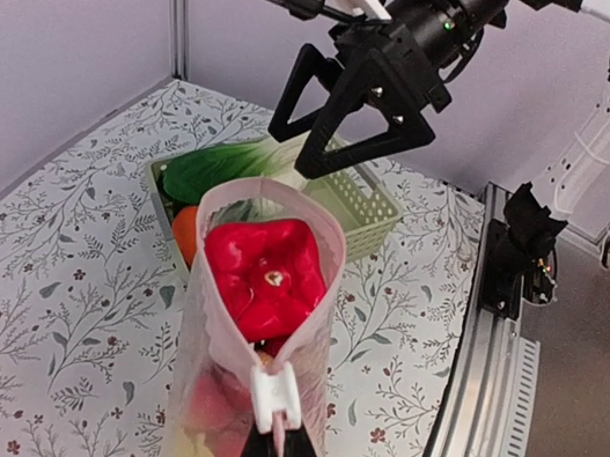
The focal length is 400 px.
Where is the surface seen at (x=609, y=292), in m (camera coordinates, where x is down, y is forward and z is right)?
(0.118, 0.593, 0.580)

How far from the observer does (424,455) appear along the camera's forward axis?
1.237ft

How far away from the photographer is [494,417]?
1.357 feet

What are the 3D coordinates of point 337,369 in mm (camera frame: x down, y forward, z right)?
(162, 434, 39)

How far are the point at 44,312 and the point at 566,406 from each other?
0.702m

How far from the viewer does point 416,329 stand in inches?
19.13

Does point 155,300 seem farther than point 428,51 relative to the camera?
Yes

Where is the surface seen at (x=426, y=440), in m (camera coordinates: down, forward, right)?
(0.237, 0.388, 0.140)

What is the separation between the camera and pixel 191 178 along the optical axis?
0.466 meters

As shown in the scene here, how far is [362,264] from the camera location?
0.543m

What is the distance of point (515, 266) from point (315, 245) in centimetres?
45.4

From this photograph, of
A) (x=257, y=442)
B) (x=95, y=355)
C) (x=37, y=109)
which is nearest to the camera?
(x=257, y=442)

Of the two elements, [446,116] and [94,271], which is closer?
[94,271]

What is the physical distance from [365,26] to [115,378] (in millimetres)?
410

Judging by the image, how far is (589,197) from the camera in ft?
2.100

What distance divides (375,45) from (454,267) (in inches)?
17.55

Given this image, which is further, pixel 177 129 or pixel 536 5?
pixel 177 129

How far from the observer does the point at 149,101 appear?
738 millimetres

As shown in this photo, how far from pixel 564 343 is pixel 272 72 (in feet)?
2.421

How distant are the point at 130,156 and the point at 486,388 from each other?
643 mm

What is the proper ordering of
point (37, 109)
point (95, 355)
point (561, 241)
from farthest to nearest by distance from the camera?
1. point (561, 241)
2. point (37, 109)
3. point (95, 355)

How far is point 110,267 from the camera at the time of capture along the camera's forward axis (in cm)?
46.8

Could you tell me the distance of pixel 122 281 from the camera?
18.01 inches
